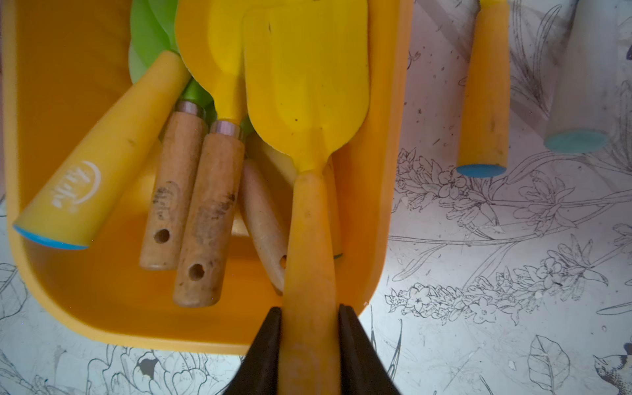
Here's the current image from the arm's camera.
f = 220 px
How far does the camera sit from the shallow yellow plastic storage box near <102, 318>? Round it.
I'd say 4 inches.
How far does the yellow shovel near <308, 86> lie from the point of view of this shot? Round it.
About 4 inches from the camera.
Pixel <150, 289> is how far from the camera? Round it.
It's roughly 5 inches from the lens.
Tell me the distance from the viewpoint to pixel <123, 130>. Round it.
Its depth is about 4 inches.
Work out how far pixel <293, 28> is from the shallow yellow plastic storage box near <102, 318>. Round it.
The distance is about 6 inches.
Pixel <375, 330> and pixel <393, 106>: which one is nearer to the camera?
I'd say pixel <393, 106>.
